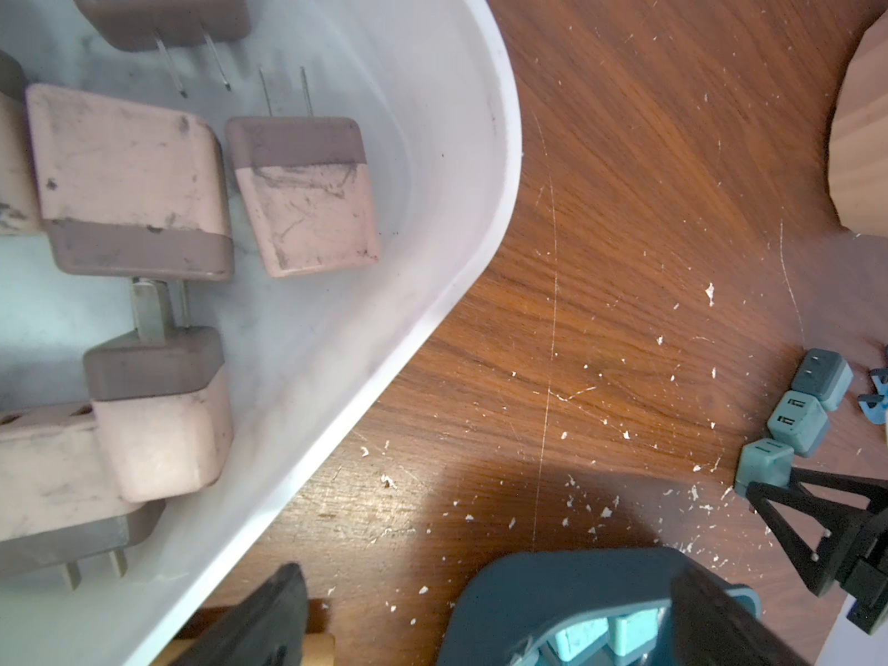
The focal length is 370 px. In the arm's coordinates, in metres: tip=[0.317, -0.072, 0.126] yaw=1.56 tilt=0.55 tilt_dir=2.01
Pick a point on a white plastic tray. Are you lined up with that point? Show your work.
White plastic tray: pixel (408, 63)
Going straight down, the gripper lands at: (382, 413)
Error right in the image: about 0.012 m
Error up in the image: about 0.133 m
Image right, in the arm's axes = (cos(yaw), sin(yaw)) = (cos(1.56), sin(1.56)) = (0.011, 1.000)
Image up, in the arm's axes = (-sin(yaw), cos(yaw)) = (-1.000, 0.011)
Move = error right * image right + error up * image up = 0.012 * (0.011, 1.000) + 0.133 * (-1.000, 0.011) = (-0.133, 0.013) m
Target = tip + move = (0.317, -0.072) + (-0.133, 0.013) = (0.184, -0.059) m
Length of the move = sqrt((-0.133)^2 + 0.013^2) = 0.134 m
Lined up (within 0.02 m)? 0.134 >= 0.02, so no
